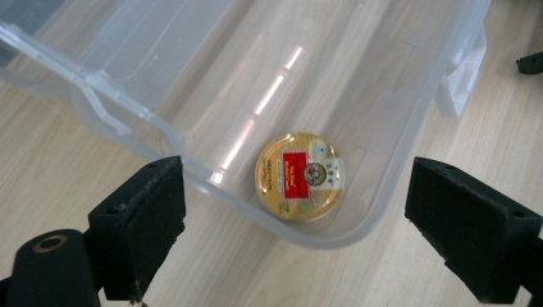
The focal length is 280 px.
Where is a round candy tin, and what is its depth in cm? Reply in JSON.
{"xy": [300, 169], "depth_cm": 21.4}
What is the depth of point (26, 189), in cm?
25.3
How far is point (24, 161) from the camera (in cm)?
26.1
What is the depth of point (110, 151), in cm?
25.9
